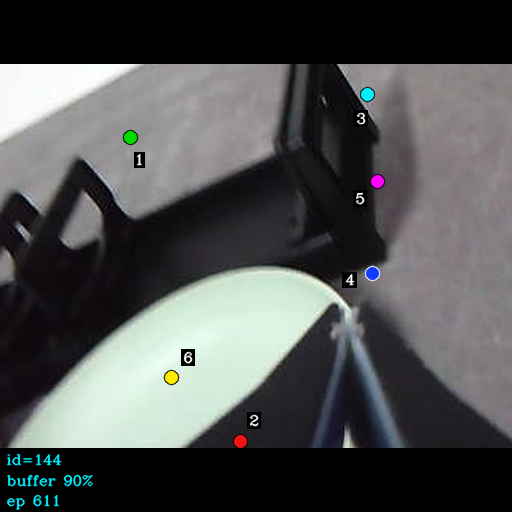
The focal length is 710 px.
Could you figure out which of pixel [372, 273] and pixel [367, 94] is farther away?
Pixel [367, 94]
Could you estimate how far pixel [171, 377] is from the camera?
13.8 in
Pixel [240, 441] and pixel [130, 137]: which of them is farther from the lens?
Pixel [130, 137]
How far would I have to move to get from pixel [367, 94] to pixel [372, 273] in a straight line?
6.9 in
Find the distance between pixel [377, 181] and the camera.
15.4 in
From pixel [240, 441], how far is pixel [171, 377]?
10.7 in
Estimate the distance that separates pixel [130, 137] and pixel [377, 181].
13.5 in
